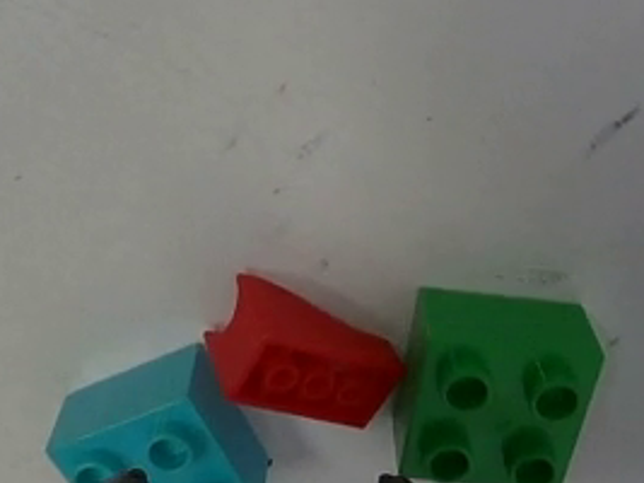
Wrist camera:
- Suppose the green brick @ (495, 394) gets carried past the red lego @ (285, 356) to its far side. Would it go right or left across the image?
- Left.
- If the green brick @ (495, 394) must end up exactly halfway across the photo, which way does it travel, right or left?
- Left.
